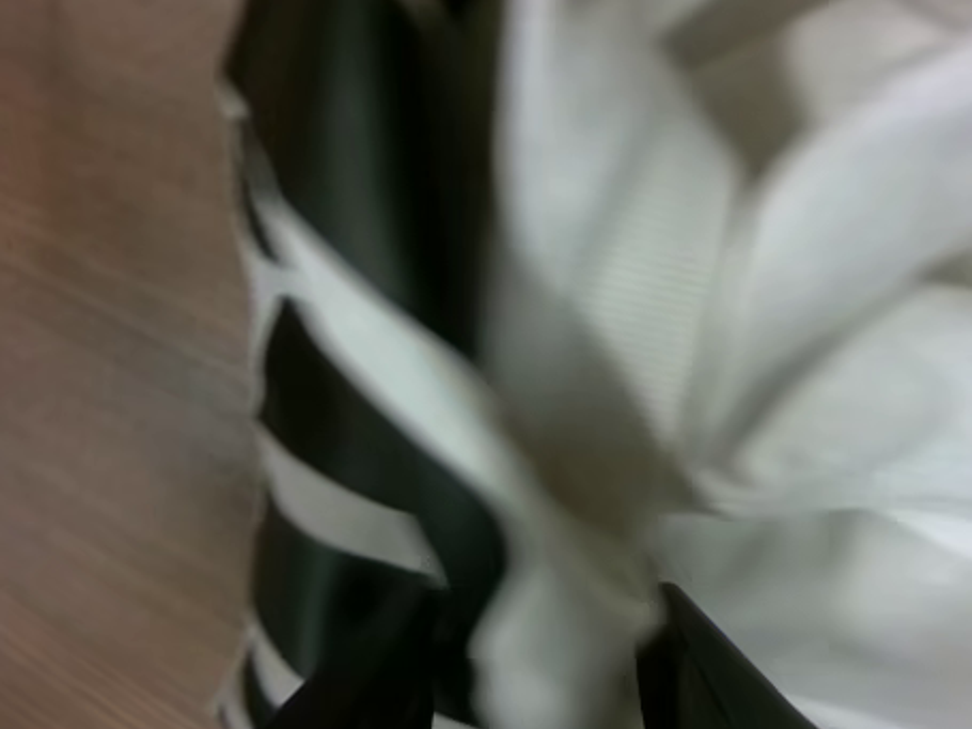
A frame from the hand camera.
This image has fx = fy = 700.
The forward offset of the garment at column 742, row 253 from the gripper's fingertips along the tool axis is four centimetres.
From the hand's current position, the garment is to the right.
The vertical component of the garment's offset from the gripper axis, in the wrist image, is four centimetres up.
